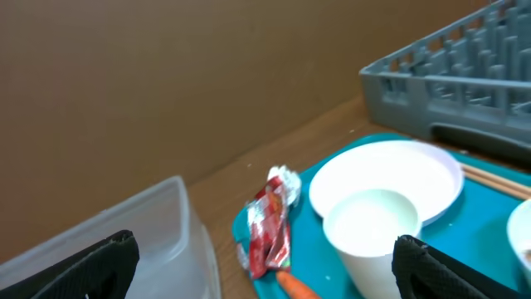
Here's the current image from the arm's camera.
### A hand reaching in from which edge of the photo is more likely to knock the teal tray at pixel (467, 233), left or right?
Right.

### With pixel x increasing to the right, is the teal tray at pixel (467, 233)'s x-coordinate minus the image centre's x positive or negative?
Positive.

